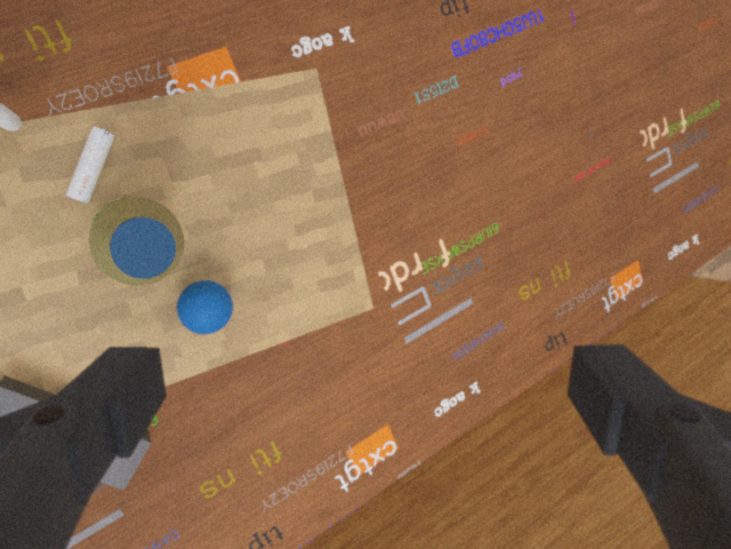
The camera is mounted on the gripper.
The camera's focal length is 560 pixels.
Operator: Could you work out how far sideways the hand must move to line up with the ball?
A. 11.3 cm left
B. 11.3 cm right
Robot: A
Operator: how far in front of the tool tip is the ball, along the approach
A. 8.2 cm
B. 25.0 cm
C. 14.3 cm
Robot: B
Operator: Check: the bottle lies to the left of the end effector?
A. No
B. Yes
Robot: B
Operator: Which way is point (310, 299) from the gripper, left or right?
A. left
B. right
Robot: A
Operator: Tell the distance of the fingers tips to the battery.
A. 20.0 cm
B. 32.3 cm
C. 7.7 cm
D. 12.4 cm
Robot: B
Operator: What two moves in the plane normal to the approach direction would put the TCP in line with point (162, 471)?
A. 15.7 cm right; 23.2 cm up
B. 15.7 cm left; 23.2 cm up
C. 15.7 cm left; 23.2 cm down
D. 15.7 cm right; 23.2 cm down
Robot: C
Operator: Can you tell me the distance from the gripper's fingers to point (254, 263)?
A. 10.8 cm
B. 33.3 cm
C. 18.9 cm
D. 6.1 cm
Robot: B
